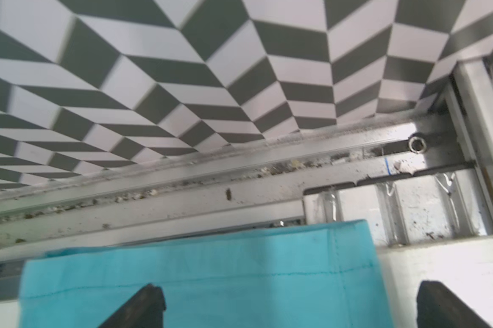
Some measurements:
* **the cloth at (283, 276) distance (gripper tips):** 3.4 centimeters
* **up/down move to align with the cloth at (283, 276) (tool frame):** 2.4 centimeters down
